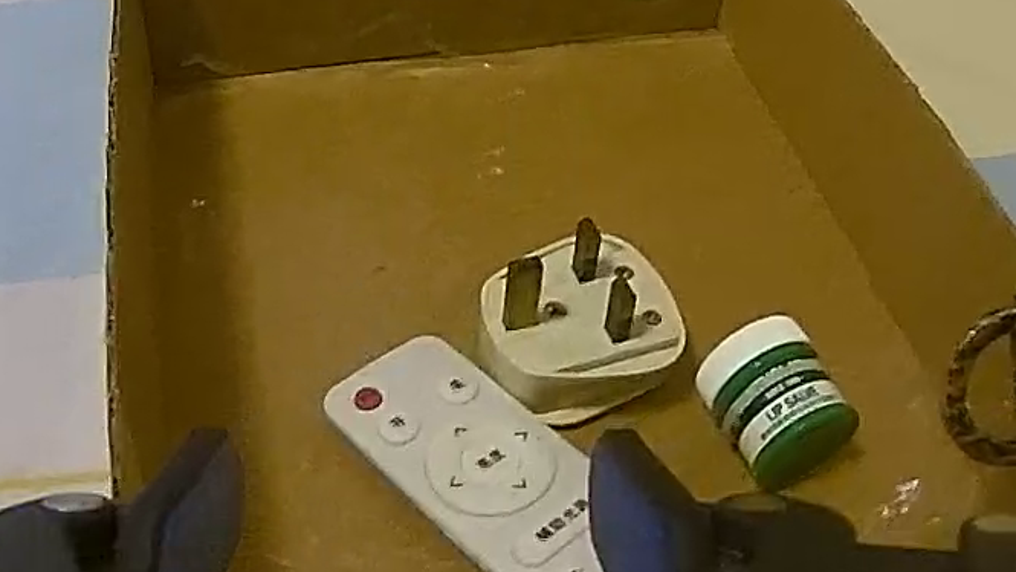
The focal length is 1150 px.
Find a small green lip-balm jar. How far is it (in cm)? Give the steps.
Pixel: (781, 406)
Opposite edges: (724, 434), (824, 367)
Apparent span = √((824 - 724)² + (434 - 367)²) = 120 px
True span ≈ 2.9 cm
Depth = focal length × true span / apparent span = 1150 × 2.9 / 120 = 27.8 cm
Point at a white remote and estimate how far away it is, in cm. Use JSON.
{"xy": [514, 505], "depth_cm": 24.8}
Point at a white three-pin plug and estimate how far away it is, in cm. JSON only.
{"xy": [582, 344], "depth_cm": 27.6}
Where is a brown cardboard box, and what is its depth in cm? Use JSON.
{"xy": [208, 61], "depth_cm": 37.1}
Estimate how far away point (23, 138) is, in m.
0.36
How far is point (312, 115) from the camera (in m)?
0.37
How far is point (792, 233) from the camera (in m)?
0.33
